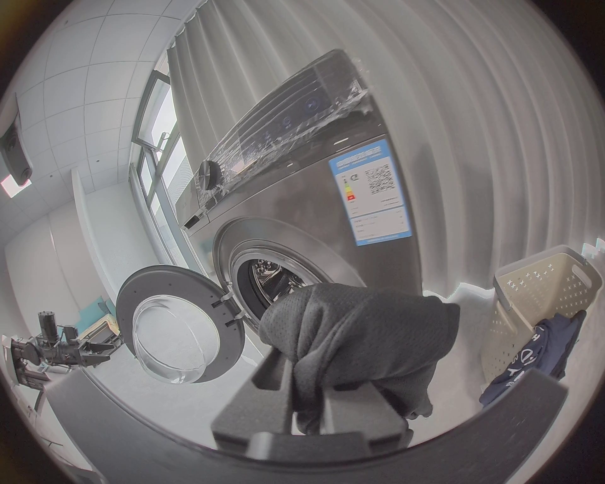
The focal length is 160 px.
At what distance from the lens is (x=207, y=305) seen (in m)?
0.425

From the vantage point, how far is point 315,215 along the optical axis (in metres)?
0.217

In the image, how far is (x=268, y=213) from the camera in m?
0.256

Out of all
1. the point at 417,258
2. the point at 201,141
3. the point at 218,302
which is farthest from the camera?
the point at 201,141

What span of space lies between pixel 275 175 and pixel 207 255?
1.174 feet

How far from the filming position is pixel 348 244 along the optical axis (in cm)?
21.1

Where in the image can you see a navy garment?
(543, 353)

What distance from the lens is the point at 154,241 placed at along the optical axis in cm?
269.6

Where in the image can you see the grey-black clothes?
(360, 333)

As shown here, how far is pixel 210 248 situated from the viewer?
1.366 feet

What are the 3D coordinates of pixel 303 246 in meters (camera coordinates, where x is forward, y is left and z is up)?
(0.257, 0.000, -0.007)

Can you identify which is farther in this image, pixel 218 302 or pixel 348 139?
pixel 218 302

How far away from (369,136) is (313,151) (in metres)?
0.067

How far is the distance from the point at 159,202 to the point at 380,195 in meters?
3.172

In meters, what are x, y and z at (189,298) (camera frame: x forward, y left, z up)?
(0.406, 0.331, -0.167)

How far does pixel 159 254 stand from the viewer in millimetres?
2770

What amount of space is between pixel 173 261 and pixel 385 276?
3.812 m

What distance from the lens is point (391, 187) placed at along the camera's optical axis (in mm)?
158

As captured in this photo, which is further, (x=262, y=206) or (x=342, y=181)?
(x=262, y=206)
